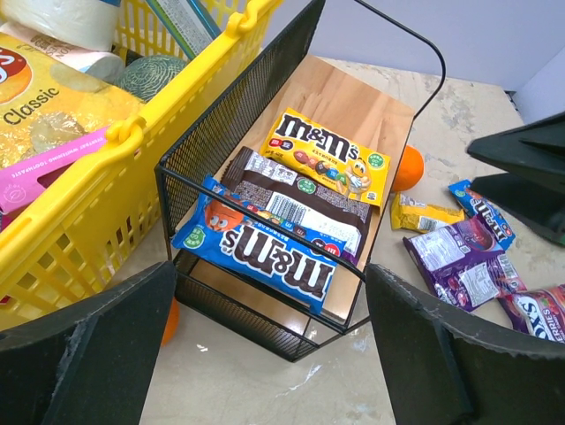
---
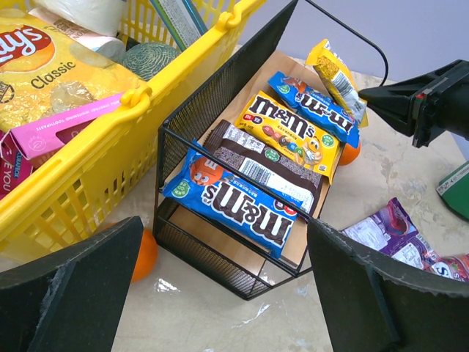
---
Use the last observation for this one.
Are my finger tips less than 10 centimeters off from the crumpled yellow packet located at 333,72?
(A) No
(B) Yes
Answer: A
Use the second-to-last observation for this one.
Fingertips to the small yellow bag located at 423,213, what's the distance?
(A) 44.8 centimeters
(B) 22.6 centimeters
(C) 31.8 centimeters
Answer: A
